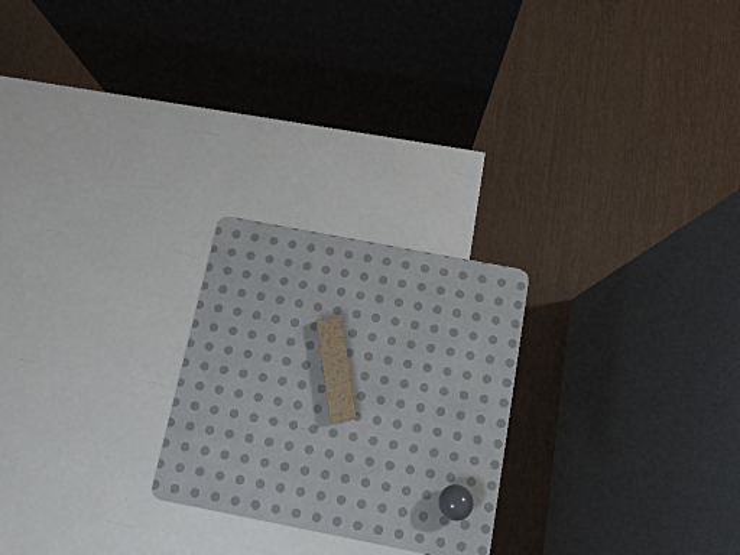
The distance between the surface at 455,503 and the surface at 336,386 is 204 mm.
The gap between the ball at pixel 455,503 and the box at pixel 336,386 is 138 mm.
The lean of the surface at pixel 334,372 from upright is 90°.
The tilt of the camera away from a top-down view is 12°.
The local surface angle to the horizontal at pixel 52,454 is 0°.
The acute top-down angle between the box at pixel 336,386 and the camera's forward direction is 7°.
